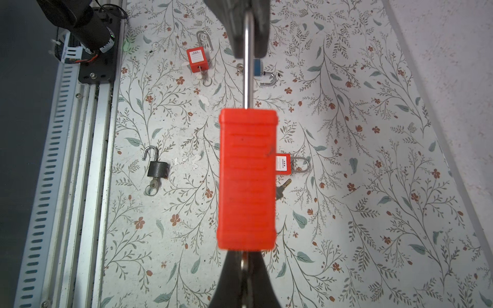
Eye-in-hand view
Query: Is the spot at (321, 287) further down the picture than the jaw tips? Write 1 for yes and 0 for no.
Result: 1.
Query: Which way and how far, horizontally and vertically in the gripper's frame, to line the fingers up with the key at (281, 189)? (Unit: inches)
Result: You'd move 3.0 inches to the right and 5.3 inches down.
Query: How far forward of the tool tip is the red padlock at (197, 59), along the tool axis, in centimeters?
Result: The red padlock at (197, 59): 37.0 centimeters.
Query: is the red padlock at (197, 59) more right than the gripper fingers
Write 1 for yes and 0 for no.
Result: 0
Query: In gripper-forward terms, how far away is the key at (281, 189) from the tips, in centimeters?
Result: About 21.2 centimeters, forward only.
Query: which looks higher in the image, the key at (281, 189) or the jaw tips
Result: The key at (281, 189) is higher in the image.
